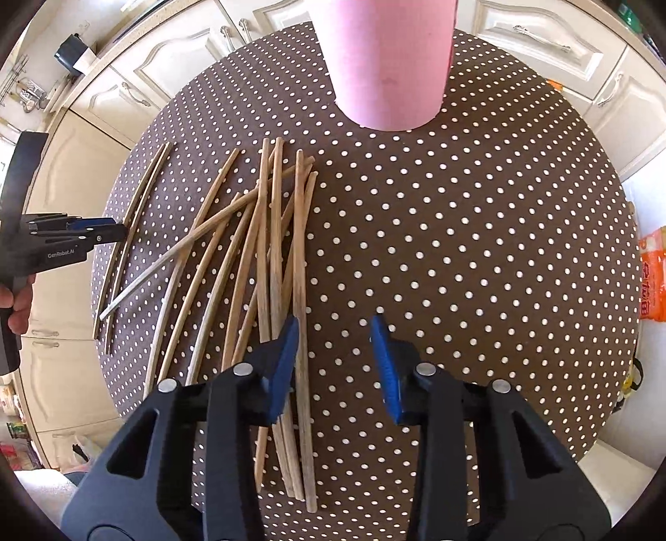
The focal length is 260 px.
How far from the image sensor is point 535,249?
13.7 cm

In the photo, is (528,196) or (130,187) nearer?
(528,196)

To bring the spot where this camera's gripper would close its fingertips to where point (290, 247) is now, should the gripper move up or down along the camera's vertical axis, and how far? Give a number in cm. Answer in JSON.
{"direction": "up", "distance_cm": 4.2}

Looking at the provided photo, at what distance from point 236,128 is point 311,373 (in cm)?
20.7

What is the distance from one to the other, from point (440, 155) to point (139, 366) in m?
0.311

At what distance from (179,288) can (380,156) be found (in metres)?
0.182

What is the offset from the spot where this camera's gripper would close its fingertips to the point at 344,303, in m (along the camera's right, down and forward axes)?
(0.004, -0.009, 0.025)

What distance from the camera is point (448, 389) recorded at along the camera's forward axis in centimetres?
6.6

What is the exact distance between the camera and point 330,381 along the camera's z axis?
146mm

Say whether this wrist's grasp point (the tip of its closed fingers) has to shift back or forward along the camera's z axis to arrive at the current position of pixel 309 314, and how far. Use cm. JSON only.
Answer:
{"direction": "forward", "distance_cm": 2.6}

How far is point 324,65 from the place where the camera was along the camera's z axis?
19.6 centimetres

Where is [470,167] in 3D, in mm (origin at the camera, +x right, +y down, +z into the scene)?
(95, -62, 155)

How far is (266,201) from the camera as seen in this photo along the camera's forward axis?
167 millimetres

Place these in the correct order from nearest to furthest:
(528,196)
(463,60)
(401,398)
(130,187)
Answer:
(401,398) < (528,196) < (463,60) < (130,187)

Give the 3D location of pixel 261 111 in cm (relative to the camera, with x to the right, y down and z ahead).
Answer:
(-6.6, -12.9, 19.6)

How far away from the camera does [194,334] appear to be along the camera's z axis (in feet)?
0.543

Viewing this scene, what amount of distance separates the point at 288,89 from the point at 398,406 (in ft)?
0.804

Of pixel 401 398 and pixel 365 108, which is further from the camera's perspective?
pixel 365 108

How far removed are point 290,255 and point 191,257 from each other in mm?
86

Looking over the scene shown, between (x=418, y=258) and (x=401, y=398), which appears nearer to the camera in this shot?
(x=401, y=398)

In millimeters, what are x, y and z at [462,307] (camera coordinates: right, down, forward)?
(77, 31, 141)

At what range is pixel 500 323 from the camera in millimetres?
134

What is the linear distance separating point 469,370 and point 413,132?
167 millimetres

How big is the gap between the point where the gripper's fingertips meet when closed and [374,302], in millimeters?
32

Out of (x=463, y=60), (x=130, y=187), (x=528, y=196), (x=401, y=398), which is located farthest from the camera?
(x=130, y=187)

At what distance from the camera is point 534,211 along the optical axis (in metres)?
0.141

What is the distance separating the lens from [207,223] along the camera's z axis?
0.557 ft
